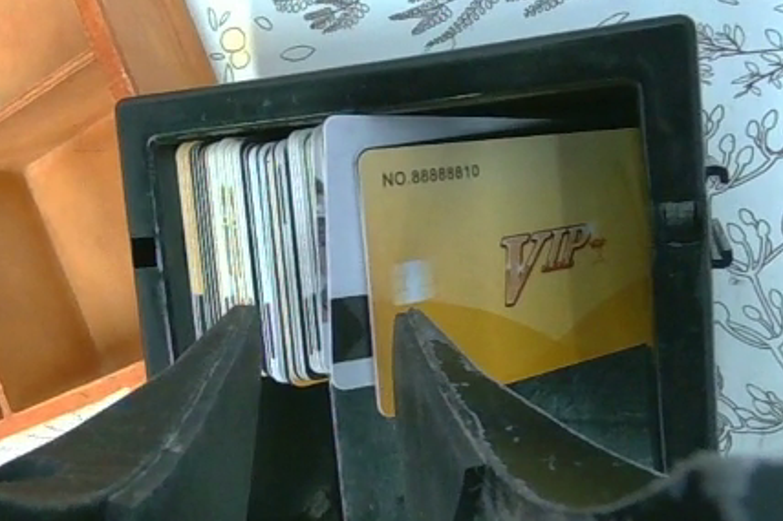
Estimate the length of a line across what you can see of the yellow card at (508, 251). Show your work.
Real span: about 5.1 cm
Edges: (499, 140), (519, 378)
Span in pixels = sqrt((519 - 499)^2 + (378 - 140)^2) = 239 px
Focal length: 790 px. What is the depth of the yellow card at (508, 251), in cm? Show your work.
Depth = focal length * real span / span in pixels = 790 * 5.1 / 239 = 16.9 cm
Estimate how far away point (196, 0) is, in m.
0.253
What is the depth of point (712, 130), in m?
0.200
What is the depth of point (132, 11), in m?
0.225
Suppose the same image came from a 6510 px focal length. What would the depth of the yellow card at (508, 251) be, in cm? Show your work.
Depth = focal length * real span / span in pixels = 6510 * 5.1 / 239 = 138.9 cm
